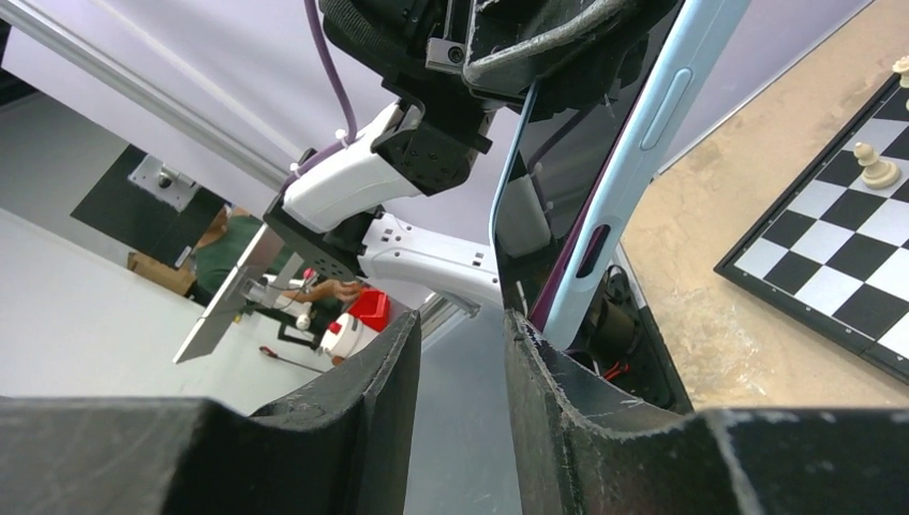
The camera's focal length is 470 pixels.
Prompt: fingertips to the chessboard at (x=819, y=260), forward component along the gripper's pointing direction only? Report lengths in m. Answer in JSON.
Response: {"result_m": 0.192}

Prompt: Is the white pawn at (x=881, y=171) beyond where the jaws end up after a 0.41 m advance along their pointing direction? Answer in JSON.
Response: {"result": false}

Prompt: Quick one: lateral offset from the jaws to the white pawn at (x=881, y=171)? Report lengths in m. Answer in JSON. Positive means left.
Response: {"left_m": -0.350}

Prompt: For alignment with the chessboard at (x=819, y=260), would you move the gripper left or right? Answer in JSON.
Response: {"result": "right"}

